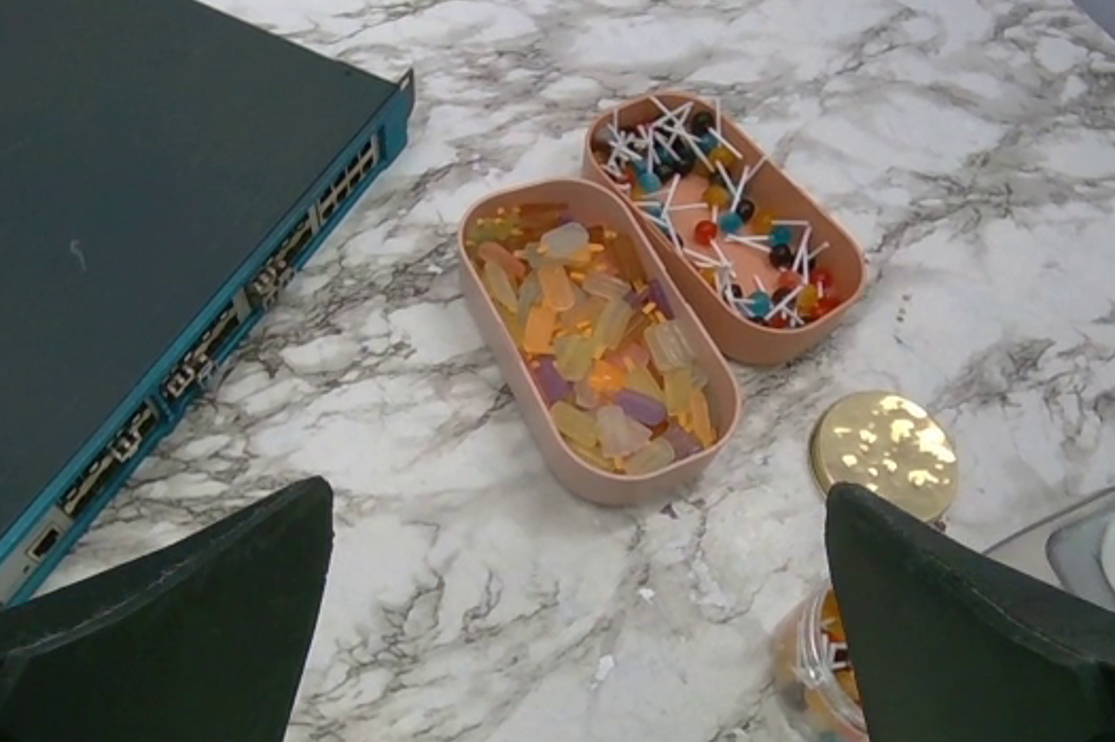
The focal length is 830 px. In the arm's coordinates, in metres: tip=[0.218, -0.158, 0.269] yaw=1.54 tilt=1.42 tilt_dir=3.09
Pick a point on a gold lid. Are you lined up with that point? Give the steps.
Gold lid: pixel (878, 439)
Going straight down, the gripper lands at: (510, 739)
Gap right in the image ≈ 0.194 m
Gap up in the image ≈ 0.161 m
Image right, in the arm's axes = (cos(yaw), sin(yaw)) = (cos(1.54), sin(1.54)) = (0.031, 1.000)
Image up, in the arm's axes = (-sin(yaw), cos(yaw)) = (-1.000, 0.031)
Move = gap right × image right + gap up × image up = 0.194 × (0.031, 1.000) + 0.161 × (-1.000, 0.031) = (-0.155, 0.199) m
New position = tip + move = (0.218, -0.158) + (-0.155, 0.199) = (0.063, 0.041) m
Distance to move = √((-0.155)² + 0.199²) = 0.252 m
Lined up (within 0.02 m)? 0.252 ≥ 0.02, so no
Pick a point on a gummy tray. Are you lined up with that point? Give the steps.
Gummy tray: pixel (596, 206)
Going straight down, the gripper lands at: (510, 739)
Gap right in the image ≈ 0.030 m
Gap up in the image ≈ 0.288 m
Image right, in the arm's axes = (cos(yaw), sin(yaw)) = (cos(1.54), sin(1.54)) = (0.031, 1.000)
Image up, in the arm's axes = (-sin(yaw), cos(yaw)) = (-1.000, 0.031)
Move = gap right × image right + gap up × image up = 0.030 × (0.031, 1.000) + 0.288 × (-1.000, 0.031) = (-0.287, 0.039) m
New position = tip + move = (0.218, -0.158) + (-0.287, 0.039) = (-0.069, -0.119) m
Distance to move = √((-0.287)² + 0.039²) = 0.290 m
Lined up (within 0.02 m)? 0.290 ≥ 0.02, so no
